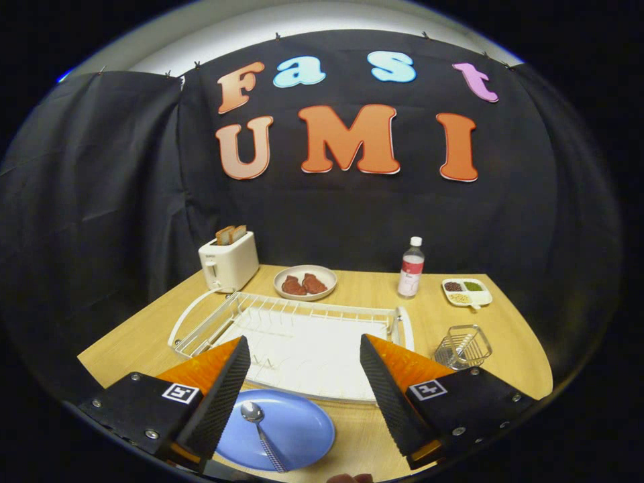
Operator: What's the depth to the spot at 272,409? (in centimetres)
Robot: 22.8 centimetres
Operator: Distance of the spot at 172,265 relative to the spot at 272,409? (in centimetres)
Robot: 87.7 centimetres
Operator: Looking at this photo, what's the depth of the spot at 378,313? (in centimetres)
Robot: 41.8 centimetres
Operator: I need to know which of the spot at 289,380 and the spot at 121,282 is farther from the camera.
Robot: The spot at 121,282
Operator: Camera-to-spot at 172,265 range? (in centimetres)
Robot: 83.0 centimetres
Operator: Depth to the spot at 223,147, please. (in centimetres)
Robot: 79.0 centimetres
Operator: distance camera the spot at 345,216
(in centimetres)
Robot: 78.0 centimetres
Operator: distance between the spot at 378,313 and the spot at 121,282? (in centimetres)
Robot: 97.4 centimetres
